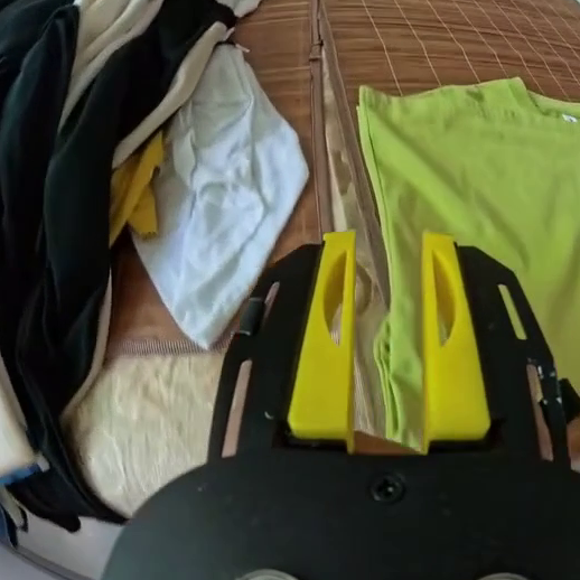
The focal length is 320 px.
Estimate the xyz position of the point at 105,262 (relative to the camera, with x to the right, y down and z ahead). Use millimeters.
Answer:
(-176, -19, 283)

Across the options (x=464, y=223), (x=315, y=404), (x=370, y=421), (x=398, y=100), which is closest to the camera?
(x=315, y=404)

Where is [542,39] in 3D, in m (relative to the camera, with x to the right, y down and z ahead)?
(0.461, -0.487, 0.346)

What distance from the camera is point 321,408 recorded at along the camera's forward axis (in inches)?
2.74

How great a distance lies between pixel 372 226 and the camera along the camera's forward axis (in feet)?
0.961

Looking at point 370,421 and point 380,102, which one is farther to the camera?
point 380,102

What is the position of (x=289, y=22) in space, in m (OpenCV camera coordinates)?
(-0.031, -0.414, 0.395)

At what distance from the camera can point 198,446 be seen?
237 mm

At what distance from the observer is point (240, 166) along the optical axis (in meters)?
0.308

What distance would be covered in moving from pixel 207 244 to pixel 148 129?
0.131 metres

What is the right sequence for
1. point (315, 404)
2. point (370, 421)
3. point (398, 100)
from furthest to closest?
point (398, 100), point (370, 421), point (315, 404)

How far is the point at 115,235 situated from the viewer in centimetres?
30.1

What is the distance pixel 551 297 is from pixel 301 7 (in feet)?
1.882

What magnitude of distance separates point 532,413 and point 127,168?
0.356 m

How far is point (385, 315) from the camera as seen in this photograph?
0.868 feet

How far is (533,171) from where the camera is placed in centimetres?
27.4

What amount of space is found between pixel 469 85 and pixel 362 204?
261mm

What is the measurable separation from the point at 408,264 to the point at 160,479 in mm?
275

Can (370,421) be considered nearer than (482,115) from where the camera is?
Yes

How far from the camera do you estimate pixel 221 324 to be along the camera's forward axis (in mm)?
274

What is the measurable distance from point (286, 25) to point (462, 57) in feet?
0.945

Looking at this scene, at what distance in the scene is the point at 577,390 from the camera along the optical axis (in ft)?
0.663
